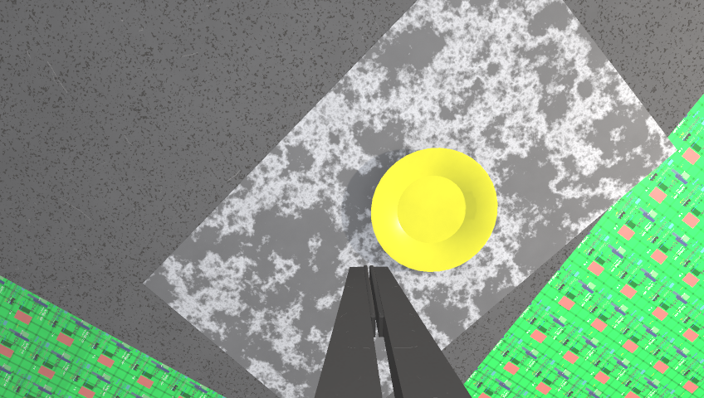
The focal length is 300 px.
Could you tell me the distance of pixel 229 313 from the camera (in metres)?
0.41

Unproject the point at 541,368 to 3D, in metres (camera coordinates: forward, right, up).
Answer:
(1.117, 0.699, -0.625)

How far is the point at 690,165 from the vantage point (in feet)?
3.26

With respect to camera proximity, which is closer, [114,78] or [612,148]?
[114,78]

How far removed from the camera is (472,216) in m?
0.38

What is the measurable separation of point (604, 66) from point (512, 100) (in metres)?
0.11

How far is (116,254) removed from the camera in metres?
0.39

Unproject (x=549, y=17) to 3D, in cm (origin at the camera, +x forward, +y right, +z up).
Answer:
(35.0, 22.8, 20.9)

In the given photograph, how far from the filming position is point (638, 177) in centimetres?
38.4

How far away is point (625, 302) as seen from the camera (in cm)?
107.6

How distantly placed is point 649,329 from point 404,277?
4.187 feet

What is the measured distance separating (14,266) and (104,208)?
14.6 centimetres

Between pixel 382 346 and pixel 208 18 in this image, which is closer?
pixel 208 18

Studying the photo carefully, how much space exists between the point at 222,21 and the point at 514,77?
0.35 meters

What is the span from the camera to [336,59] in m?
0.35

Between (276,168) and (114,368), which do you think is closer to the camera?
(276,168)

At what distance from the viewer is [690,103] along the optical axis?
1.213 ft
